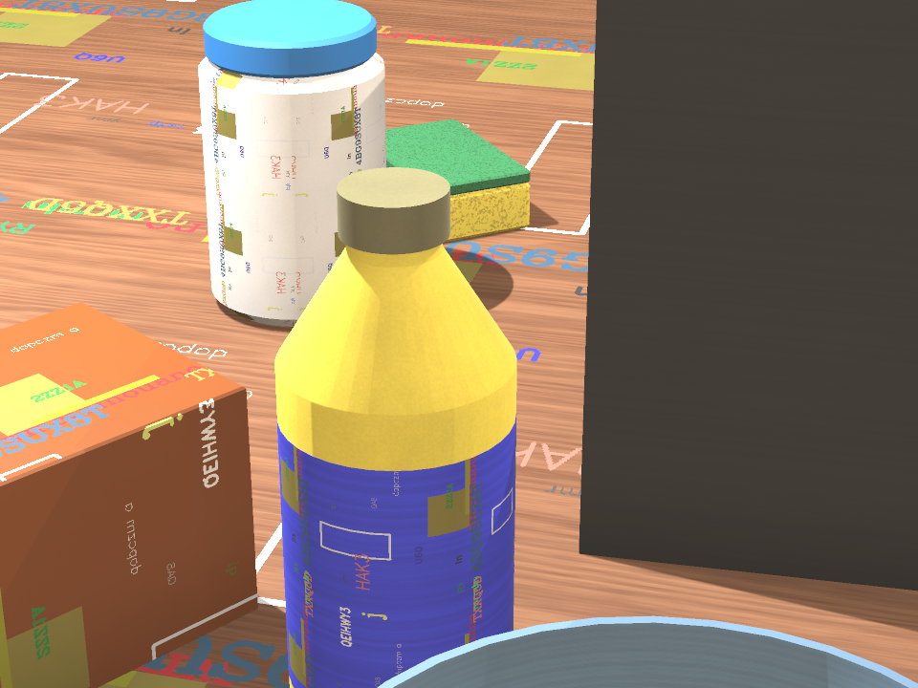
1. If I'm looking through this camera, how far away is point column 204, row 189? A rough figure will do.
96 cm
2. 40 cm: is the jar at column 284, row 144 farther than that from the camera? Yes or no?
yes
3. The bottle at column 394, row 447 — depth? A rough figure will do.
50 cm
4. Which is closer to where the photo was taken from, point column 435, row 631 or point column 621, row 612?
point column 435, row 631
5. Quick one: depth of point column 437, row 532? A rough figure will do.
51 cm
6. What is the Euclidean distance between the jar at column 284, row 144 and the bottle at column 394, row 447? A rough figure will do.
30 cm
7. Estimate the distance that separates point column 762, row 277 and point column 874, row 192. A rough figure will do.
4 cm
